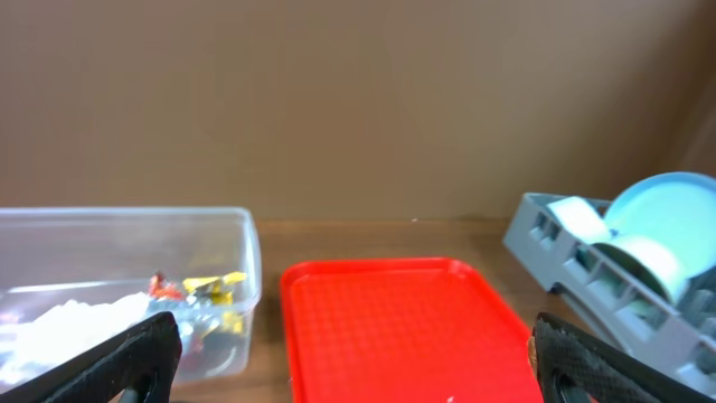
From where this photo was taken, how far away is the spot at pixel x=116, y=53?
0.470 m
From where this photo was taken, how far away is the spot at pixel x=335, y=157?
0.619 m
From where this photo was taken, how far away is the spot at pixel x=511, y=368?
0.408 m
From where this photo was taken, how far away is the spot at pixel x=132, y=123?
0.512 m
From where this photo was taken, how far away is the spot at pixel x=313, y=297?
0.468 m
From where this photo was taken, how far away is the spot at pixel x=602, y=46?
0.662 m
What's the 3D distance the spot at pixel x=116, y=53 to the spot at pixel x=335, y=157?
0.335 m
How far does the spot at pixel x=602, y=46 sit from the spot at pixel x=511, y=368?
0.606 m
